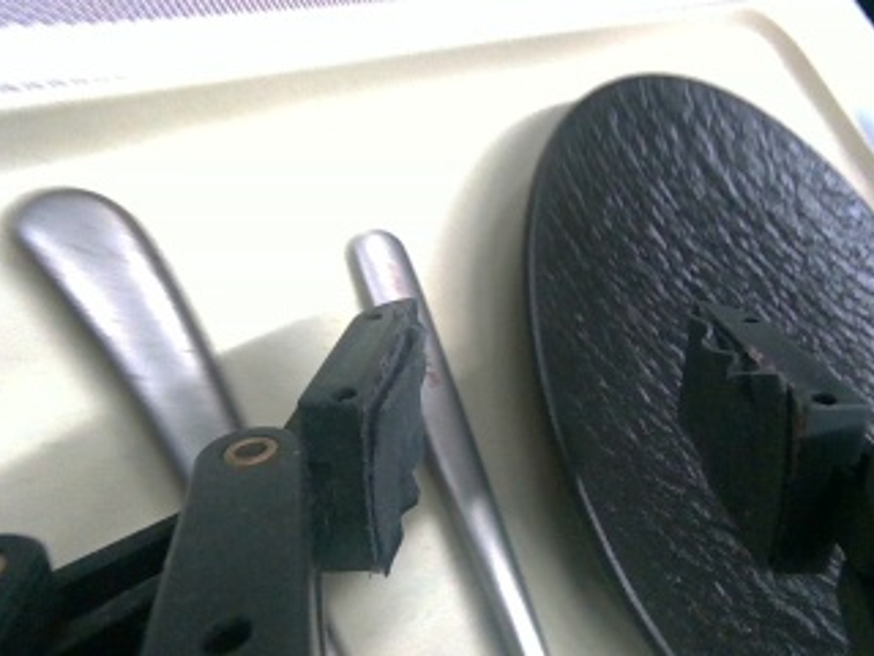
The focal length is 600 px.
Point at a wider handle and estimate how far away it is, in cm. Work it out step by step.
Location: (127, 315)
Edges: (99, 345), (178, 292)
Size in the image = √((178 - 99)² + (345 - 292)²) = 95 px
Actual size ≈ 1.5 cm
Depth = focal length × actual size / size in the image = 600 × 1.5 / 95 = 9.5 cm
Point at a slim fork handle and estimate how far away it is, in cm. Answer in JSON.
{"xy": [449, 452], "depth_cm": 12.3}
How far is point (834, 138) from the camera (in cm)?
30.3
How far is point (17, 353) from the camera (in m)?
0.09
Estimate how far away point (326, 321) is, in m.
0.12
